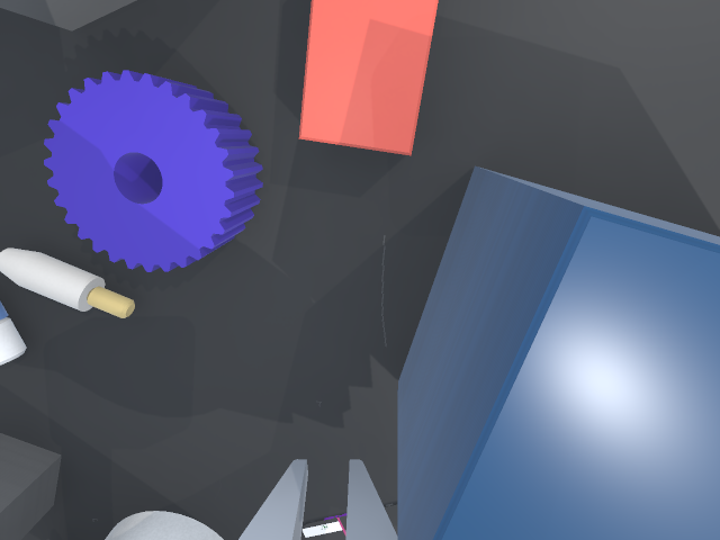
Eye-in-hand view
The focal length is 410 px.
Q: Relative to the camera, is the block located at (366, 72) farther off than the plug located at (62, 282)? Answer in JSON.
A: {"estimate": false}
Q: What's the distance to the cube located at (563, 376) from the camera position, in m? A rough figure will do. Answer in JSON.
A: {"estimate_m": 0.04}
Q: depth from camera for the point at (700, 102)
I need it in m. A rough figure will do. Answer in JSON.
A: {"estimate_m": 0.09}
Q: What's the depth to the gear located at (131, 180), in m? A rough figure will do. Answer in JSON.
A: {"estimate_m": 0.09}
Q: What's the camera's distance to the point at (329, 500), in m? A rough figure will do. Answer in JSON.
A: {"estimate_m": 0.13}
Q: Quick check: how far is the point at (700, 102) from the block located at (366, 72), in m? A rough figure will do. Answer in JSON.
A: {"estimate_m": 0.07}
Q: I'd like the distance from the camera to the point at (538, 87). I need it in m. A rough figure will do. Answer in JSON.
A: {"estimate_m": 0.09}
